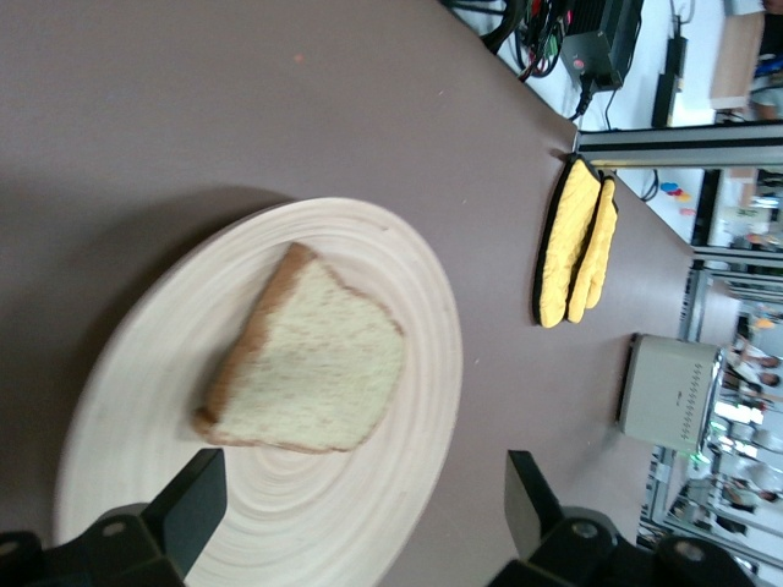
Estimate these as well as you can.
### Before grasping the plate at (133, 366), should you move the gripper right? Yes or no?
No

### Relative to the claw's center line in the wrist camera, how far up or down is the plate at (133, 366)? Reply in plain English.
In the tool frame, the plate at (133, 366)'s up/down displacement from the approach line is 2.9 cm up.

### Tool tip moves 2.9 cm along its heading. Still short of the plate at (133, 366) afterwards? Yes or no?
Yes

